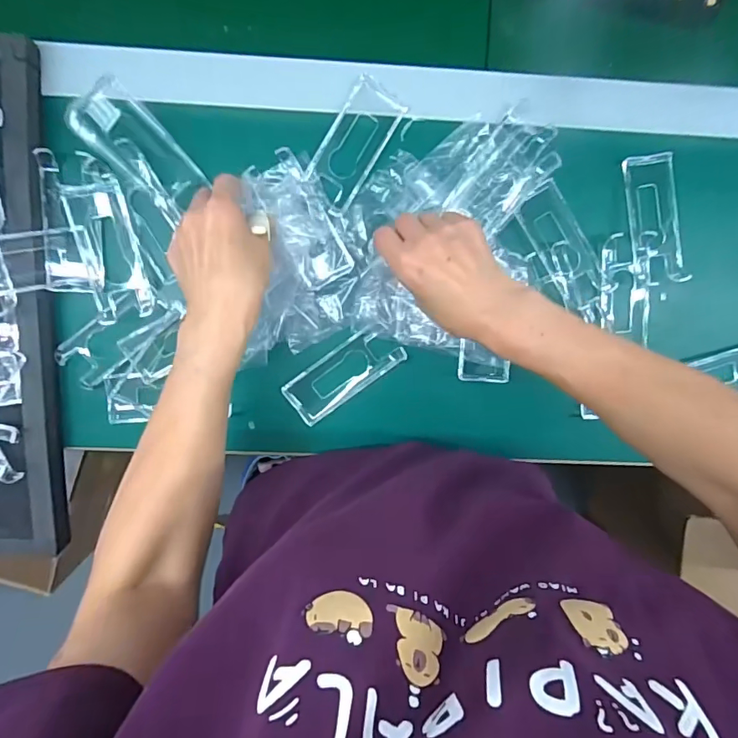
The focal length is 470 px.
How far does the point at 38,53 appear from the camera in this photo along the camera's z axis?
1.190 feet

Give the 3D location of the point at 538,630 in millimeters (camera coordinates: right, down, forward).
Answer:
(61, 93, 167)

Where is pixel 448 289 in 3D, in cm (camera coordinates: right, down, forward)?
(5.6, -5.5, 32.8)

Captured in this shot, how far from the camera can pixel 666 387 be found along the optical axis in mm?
268

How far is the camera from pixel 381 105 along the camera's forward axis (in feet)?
1.26

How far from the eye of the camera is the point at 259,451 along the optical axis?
43.8 centimetres

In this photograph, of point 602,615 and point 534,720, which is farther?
point 602,615

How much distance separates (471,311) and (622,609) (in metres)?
0.20

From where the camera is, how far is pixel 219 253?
12.35 inches

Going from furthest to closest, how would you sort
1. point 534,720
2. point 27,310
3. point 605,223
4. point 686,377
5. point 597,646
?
point 605,223, point 27,310, point 686,377, point 597,646, point 534,720

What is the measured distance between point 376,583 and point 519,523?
3.90 inches

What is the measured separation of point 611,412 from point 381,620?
197 mm

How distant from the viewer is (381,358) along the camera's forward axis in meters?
0.42

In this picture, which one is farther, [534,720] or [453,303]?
[453,303]

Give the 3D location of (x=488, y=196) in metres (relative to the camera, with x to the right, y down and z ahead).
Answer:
(0.099, -0.143, 0.387)

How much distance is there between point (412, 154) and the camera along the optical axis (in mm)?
391

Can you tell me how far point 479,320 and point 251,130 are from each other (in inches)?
10.81

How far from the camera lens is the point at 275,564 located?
0.659 feet

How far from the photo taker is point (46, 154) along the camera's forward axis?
37.1 centimetres

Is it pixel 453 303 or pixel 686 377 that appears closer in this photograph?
pixel 686 377

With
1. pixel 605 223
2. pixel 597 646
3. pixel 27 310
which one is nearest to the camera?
pixel 597 646

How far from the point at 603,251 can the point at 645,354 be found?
0.17 meters

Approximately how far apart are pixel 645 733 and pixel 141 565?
9.84 inches
